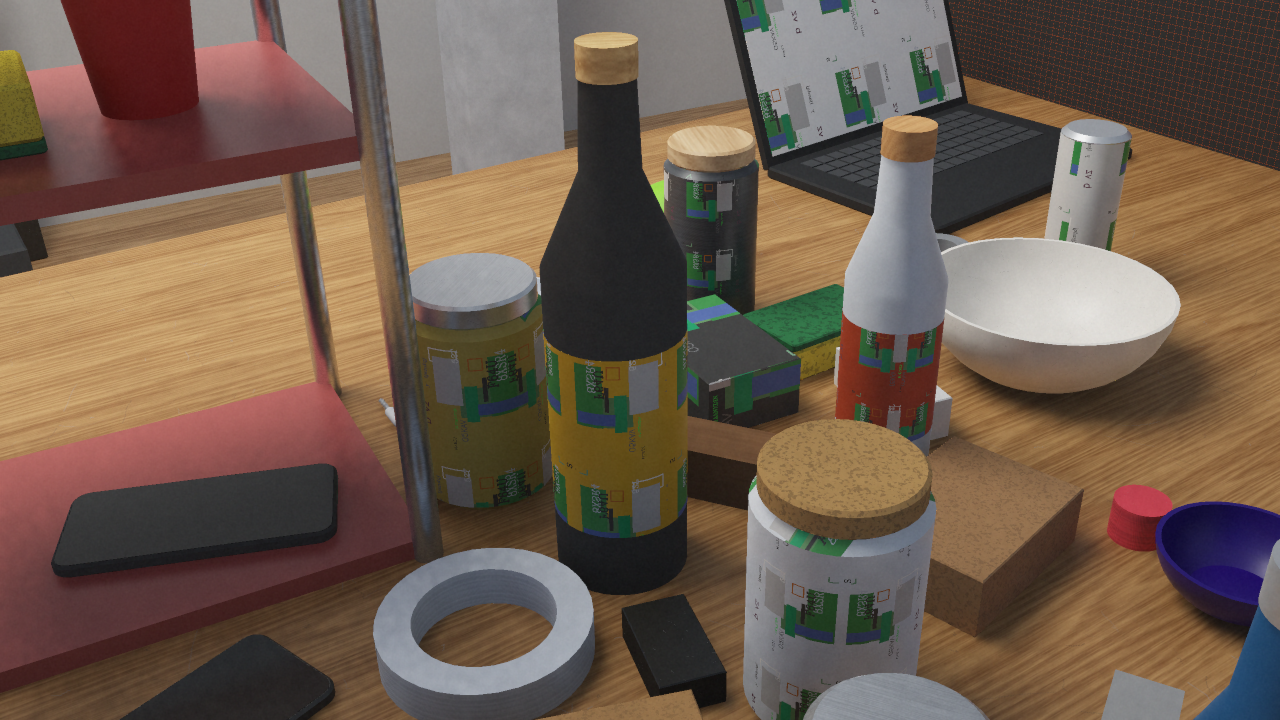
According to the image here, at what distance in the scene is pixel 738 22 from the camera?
121.5 cm

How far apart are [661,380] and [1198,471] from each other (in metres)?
0.383

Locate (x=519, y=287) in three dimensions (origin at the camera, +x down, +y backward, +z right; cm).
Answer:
(-4.2, -70.3, -7.0)

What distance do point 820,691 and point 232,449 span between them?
43.5cm

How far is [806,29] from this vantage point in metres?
1.268

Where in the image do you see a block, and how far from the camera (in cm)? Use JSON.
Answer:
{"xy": [673, 650], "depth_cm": 60.8}

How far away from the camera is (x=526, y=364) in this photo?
2.336 ft

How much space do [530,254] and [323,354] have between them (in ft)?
0.925

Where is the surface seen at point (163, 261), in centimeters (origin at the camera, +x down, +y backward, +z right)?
(-8.9, -109.3, -43.1)

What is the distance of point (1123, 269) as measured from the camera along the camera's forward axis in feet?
2.977

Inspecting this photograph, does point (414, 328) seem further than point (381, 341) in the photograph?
No

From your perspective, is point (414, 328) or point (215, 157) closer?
point (215, 157)

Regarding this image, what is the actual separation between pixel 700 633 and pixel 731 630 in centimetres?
3.7

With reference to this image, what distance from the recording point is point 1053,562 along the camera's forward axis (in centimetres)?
69.6

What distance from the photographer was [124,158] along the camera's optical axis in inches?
22.17

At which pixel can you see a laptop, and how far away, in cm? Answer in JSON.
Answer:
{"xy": [866, 79], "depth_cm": 132.1}

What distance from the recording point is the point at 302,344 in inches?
37.32

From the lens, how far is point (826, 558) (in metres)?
0.517

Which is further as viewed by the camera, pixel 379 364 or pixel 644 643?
pixel 379 364
